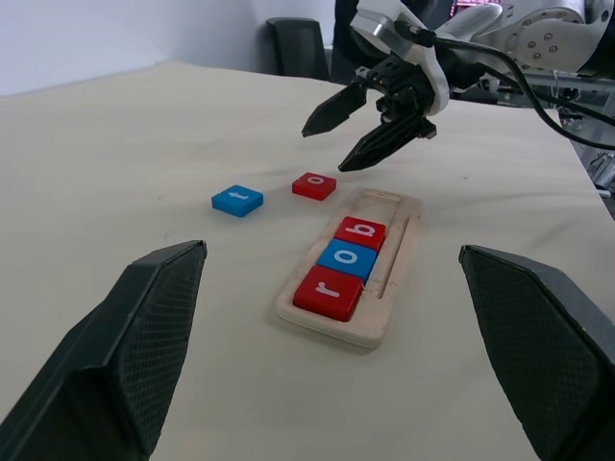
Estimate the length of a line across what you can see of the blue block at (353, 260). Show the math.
Actual size ≈ 3.3 cm
Opposite edges: (325, 249), (371, 267)
Size in pixels = sqrt((371 - 325)^2 + (267 - 249)^2) = 49 px
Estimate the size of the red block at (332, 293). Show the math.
Actual size ≈ 3.4 cm
Opposite edges: (301, 283), (357, 302)
Size in pixels = sqrt((357 - 301)^2 + (302 - 283)^2) = 59 px
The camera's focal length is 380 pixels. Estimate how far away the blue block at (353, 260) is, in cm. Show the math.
Depth = focal length * actual size / size in pixels = 380 * 3.3 / 49 = 25.6 cm
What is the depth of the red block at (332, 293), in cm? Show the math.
Depth = focal length * actual size / size in pixels = 380 * 3.4 / 59 = 21.9 cm
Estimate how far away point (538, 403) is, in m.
0.071
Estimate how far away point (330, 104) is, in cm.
35.7
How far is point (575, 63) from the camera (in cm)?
29.2
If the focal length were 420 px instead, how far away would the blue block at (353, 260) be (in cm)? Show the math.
Depth = focal length * actual size / size in pixels = 420 * 3.3 / 49 = 28.3 cm
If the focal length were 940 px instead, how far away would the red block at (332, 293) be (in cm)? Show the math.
Depth = focal length * actual size / size in pixels = 940 * 3.4 / 59 = 54.2 cm
